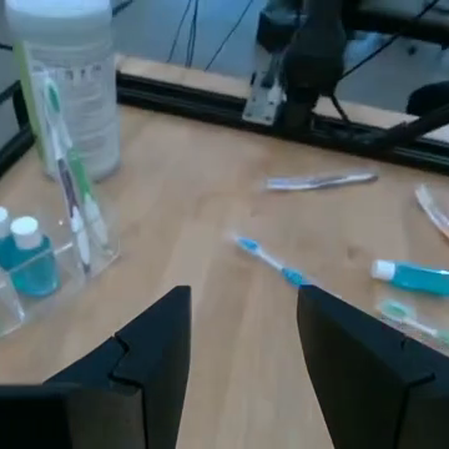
How far forward of the tool tip is the toothbrush at x=394, y=311, along the tool axis in metres? No need to be exact. Use a full sentence. The gripper's remaining advance to be level with the toothbrush at x=394, y=311 is 0.28 m.
How far forward of the tool tip is the white cap at x=29, y=237, along the tool axis in metres? No need to be exact. Use a full sentence. The gripper's remaining advance to be level with the white cap at x=29, y=237 is 0.23 m.
What's the lateral misalignment of the white cap at x=29, y=237 relative to the jaws in metres? No need to be exact. Use a full sentence. I need to move sideways to line up with the white cap at x=29, y=237, and the move is 0.16 m left.
What is the two-direction offset between the gripper axis and the toothbrush at x=394, y=311 in metres? No need to be exact. Use a full sentence. To center the toothbrush at x=394, y=311 on the tool axis, the gripper moves 0.19 m right and 0.17 m down.
